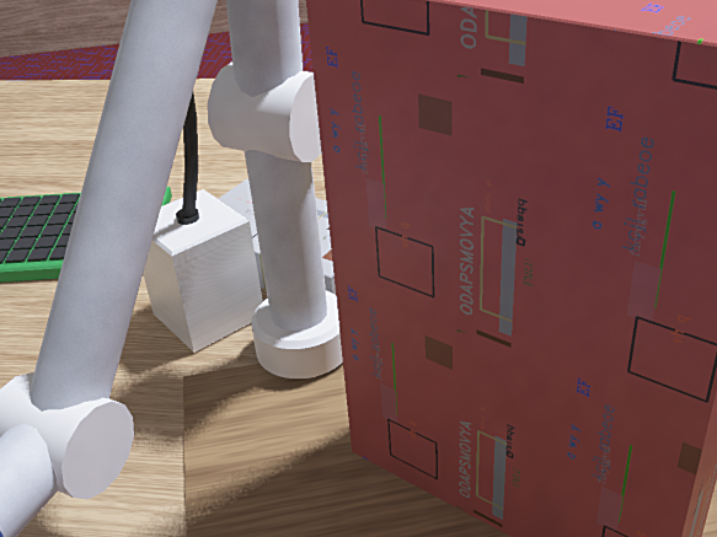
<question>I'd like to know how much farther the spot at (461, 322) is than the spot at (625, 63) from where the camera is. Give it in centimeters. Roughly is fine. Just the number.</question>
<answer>12</answer>
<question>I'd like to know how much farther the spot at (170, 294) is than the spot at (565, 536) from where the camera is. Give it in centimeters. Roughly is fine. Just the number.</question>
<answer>17</answer>
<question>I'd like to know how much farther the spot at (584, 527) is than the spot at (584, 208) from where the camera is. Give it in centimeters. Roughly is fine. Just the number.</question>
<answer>10</answer>
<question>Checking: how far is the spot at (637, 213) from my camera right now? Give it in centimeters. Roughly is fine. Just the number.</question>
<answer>32</answer>
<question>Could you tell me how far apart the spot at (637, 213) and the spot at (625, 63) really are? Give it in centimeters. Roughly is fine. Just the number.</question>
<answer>6</answer>
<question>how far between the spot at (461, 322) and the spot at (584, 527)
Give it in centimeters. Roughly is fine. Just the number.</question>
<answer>13</answer>
